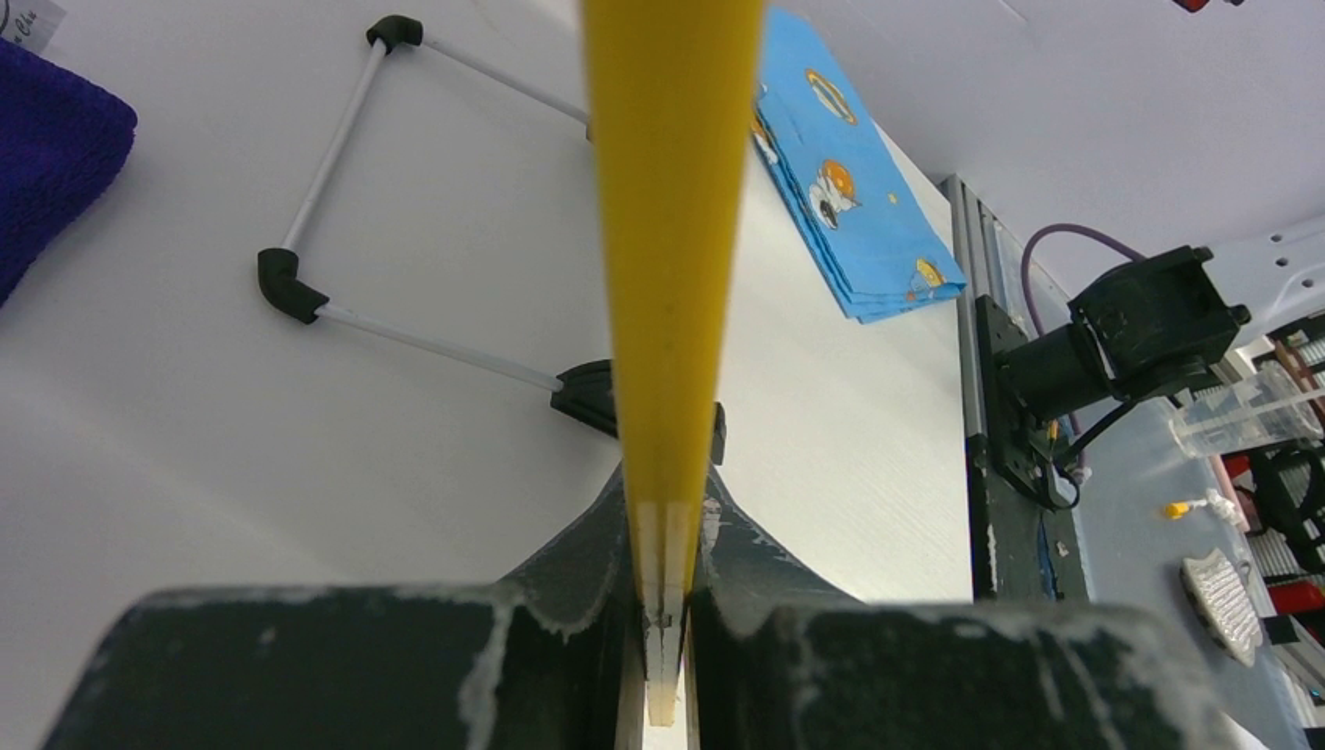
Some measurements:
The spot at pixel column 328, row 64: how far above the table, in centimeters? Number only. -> 0.0
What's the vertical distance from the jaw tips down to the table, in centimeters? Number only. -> 9.2
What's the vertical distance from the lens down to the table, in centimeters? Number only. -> 20.0
